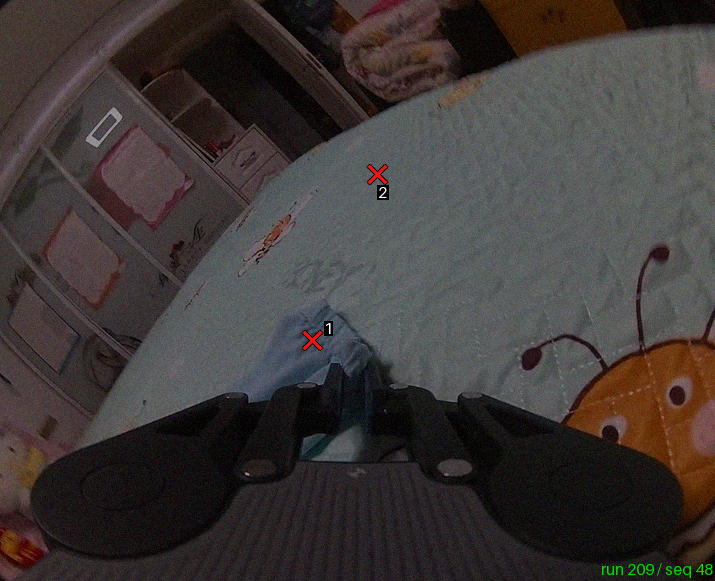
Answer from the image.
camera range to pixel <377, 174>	337 mm.
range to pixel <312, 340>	180 mm.
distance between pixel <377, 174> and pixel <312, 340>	222 mm.
